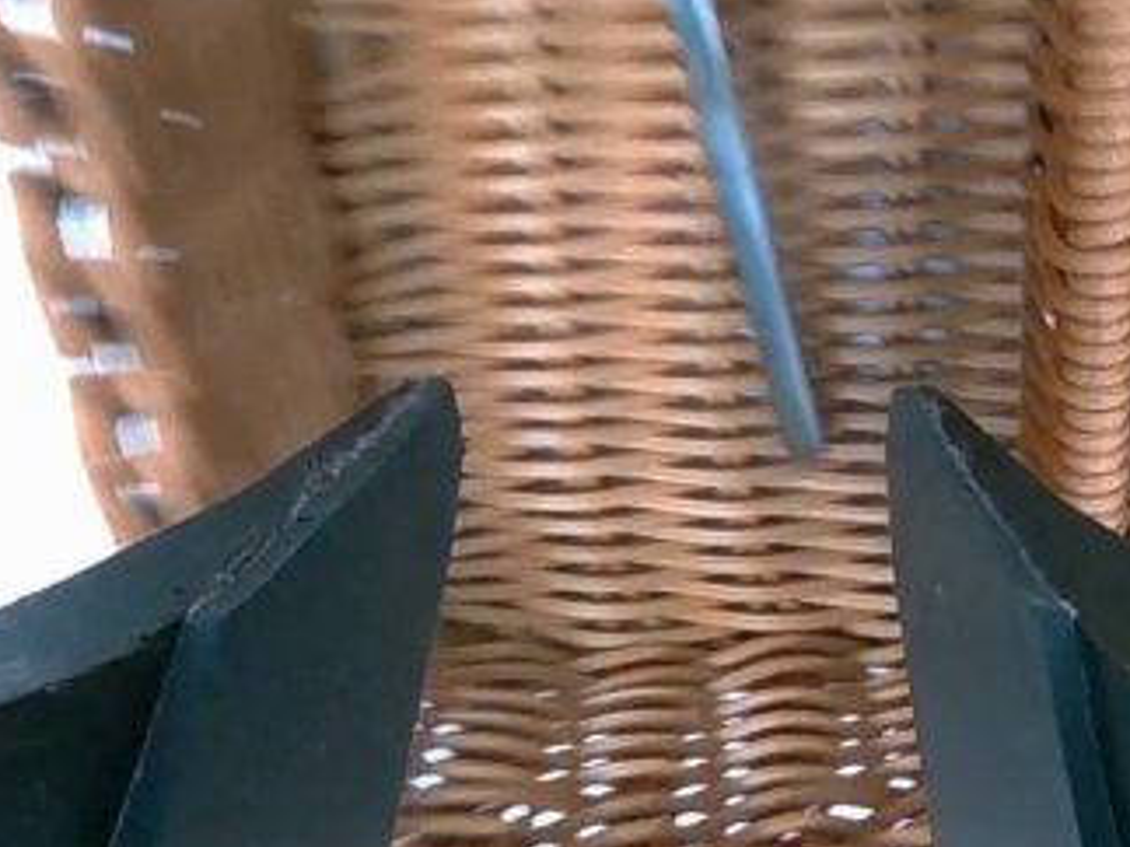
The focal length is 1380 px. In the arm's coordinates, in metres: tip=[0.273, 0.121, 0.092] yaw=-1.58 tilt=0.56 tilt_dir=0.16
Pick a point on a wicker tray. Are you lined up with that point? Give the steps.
Wicker tray: at (313, 19)
Spot straight below the gripper: (727, 227)
Error right in the image: about -0.061 m
Error up in the image: about 0.031 m
Image right, in the arm's axes = (cos(yaw), sin(yaw)) = (cos(-1.58), sin(-1.58)) = (-0.009, -1.000)
Image up, in the arm's axes = (-sin(yaw), cos(yaw)) = (1.000, -0.009)
Move = error right * image right + error up * image up = -0.061 * (-0.009, -1.000) + 0.031 * (1.000, -0.009) = (0.032, 0.061) m
New position = tip + move = (0.273, 0.121) + (0.032, 0.061) = (0.305, 0.182) m
Length of the move = sqrt(0.032^2 + 0.061^2) = 0.069 m
Lined up (within 0.02 m)? 0.069 >= 0.02, so no
